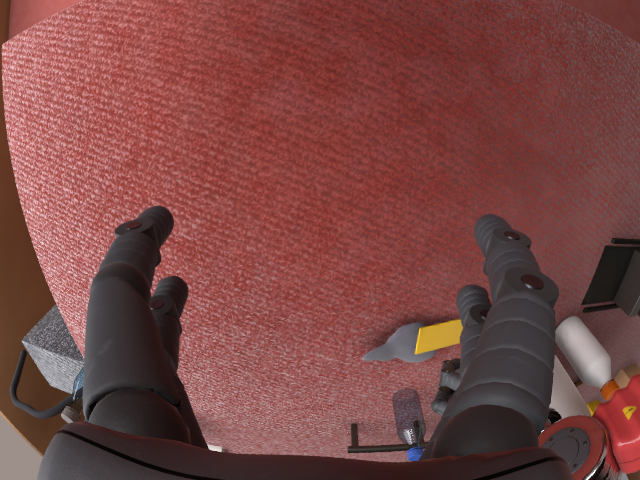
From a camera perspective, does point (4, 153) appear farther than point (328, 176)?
Yes

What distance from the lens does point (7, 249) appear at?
105.3 centimetres

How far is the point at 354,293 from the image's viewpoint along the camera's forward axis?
0.44 m

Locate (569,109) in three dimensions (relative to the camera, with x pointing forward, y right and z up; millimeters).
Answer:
(304, 338, 177)

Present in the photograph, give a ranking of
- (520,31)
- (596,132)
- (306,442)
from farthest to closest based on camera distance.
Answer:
(306,442) > (596,132) > (520,31)

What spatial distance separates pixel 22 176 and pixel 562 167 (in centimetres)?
86.5

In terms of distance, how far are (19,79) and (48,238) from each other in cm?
28.8

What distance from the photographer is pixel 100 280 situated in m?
0.07

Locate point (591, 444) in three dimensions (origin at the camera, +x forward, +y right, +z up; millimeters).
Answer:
(121, 183, -138)

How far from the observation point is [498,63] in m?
0.29

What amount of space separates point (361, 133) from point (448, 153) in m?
0.11

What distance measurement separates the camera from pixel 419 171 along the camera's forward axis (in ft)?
1.18

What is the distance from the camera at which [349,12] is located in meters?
0.28

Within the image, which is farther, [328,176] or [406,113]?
[328,176]

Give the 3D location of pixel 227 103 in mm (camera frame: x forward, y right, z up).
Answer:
(330, -107, 158)

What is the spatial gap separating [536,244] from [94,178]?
663 millimetres

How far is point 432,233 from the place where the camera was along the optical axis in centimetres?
39.3

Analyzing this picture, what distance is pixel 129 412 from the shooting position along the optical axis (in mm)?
38

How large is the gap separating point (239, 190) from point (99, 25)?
1.030 feet

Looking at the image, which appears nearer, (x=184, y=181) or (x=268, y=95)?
(x=268, y=95)

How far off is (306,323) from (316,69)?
1.150 feet

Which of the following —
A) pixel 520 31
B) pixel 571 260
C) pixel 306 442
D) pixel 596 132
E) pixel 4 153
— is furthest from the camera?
pixel 4 153

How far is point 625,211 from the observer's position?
0.36 meters
